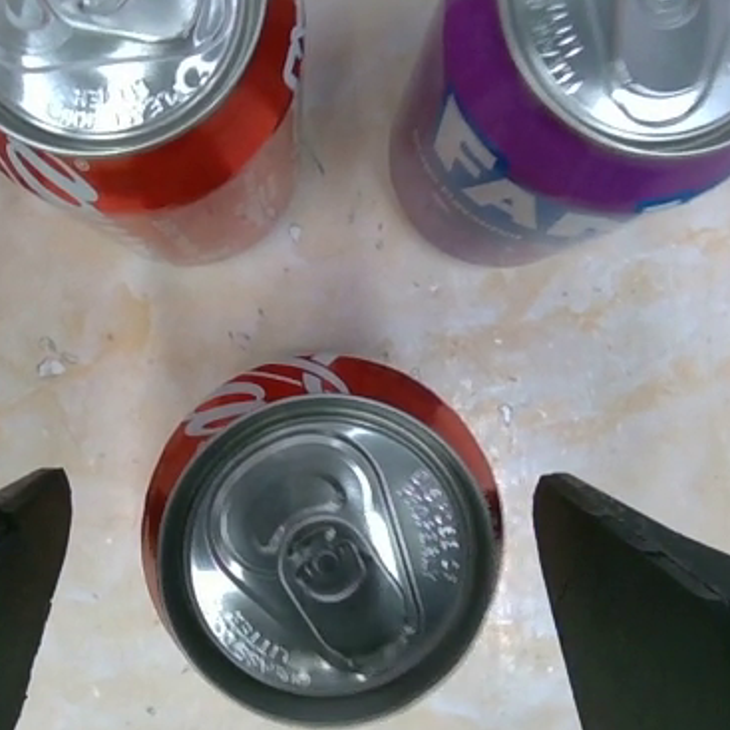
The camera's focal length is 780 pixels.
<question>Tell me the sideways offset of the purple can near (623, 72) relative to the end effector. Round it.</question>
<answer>5cm right.</answer>
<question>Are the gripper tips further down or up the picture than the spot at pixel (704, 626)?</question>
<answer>Up.</answer>
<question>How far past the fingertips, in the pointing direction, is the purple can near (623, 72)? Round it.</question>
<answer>4cm.</answer>
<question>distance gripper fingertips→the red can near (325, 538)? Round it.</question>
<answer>3cm.</answer>
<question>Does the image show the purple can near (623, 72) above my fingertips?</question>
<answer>Yes.</answer>
